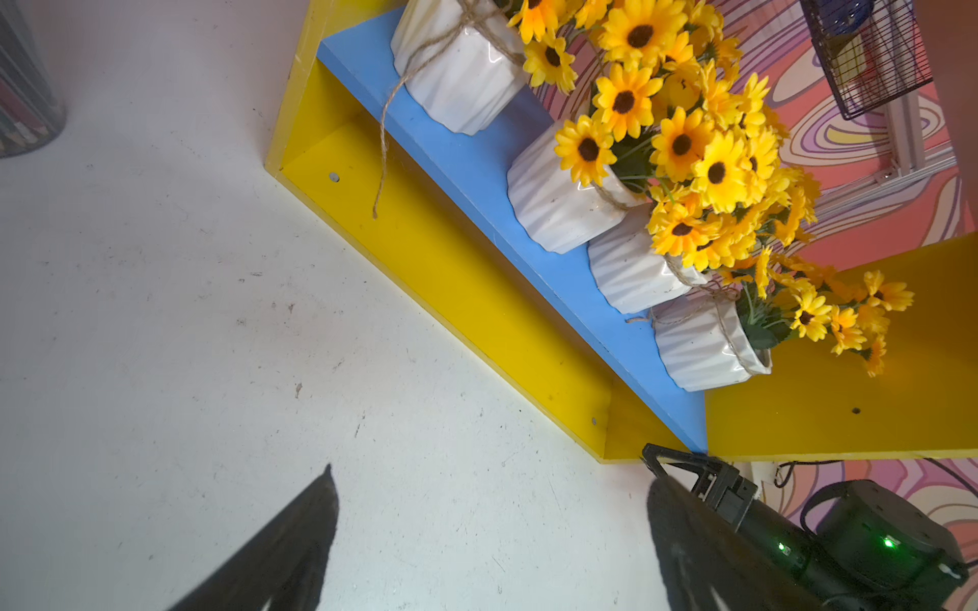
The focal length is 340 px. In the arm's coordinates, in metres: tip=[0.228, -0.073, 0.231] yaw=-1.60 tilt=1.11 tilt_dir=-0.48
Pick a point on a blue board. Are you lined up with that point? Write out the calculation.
Blue board: pixel (466, 162)
Where the gripper would land if lowered straight down: (288, 488)
Error right in the picture ≈ 0.038 m
Error up in the picture ≈ 0.207 m
Picture right, in the arm's axes = (cos(yaw), sin(yaw)) = (cos(-1.60), sin(-1.60)) = (-0.029, -1.000)
Picture up, in the arm's axes = (-sin(yaw), cos(yaw)) = (1.000, -0.029)
Move = error right · picture right + error up · picture up = 0.038 · (-0.029, -1.000) + 0.207 · (1.000, -0.029) = (0.206, -0.044) m
Goal = tip + move = (0.228, -0.073) + (0.206, -0.044) = (0.434, -0.117) m
Length of the move = √(0.206² + (-0.044)²) = 0.211 m
Lined up (within 0.02 m)? 0.211 ≥ 0.02, so no
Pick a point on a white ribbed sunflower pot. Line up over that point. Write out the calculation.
White ribbed sunflower pot: pixel (708, 355)
Where the gripper would land if lowered straight down: (288, 488)
Error right in the picture ≈ 0.287 m
Error up in the picture ≈ 0.105 m
Picture right, in the arm's axes = (cos(yaw), sin(yaw)) = (cos(-1.60), sin(-1.60)) = (-0.029, -1.000)
Picture up, in the arm's axes = (-sin(yaw), cos(yaw)) = (1.000, -0.029)
Move = error right · picture right + error up · picture up = 0.287 · (-0.029, -1.000) + 0.105 · (1.000, -0.029) = (0.097, -0.290) m
Goal = tip + move = (0.228, -0.073) + (0.097, -0.290) = (0.325, -0.363) m
Length of the move = √(0.097² + (-0.290)²) = 0.306 m
Lined up to begin with (within 0.02 m)? 0.306 ≥ 0.02, so no
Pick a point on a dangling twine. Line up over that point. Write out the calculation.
Dangling twine: pixel (473, 20)
Where the gripper would land if lowered straight down: (288, 488)
Error right in the picture ≈ -0.012 m (measured parallel to the ground, though from here the point appears right of the landing spot)
Error up in the picture ≈ 0.214 m
Picture right, in the arm's axes = (cos(yaw), sin(yaw)) = (cos(-1.60), sin(-1.60)) = (-0.029, -1.000)
Picture up, in the arm's axes = (-sin(yaw), cos(yaw)) = (1.000, -0.029)
Move = error right · picture right + error up · picture up = -0.012 · (-0.029, -1.000) + 0.214 · (1.000, -0.029) = (0.214, 0.006) m
Goal = tip + move = (0.228, -0.073) + (0.214, 0.006) = (0.442, -0.067) m
Length of the move = √(0.214² + 0.006²) = 0.214 m
Lined up to begin with (within 0.02 m)? 0.214 ≥ 0.02, so no
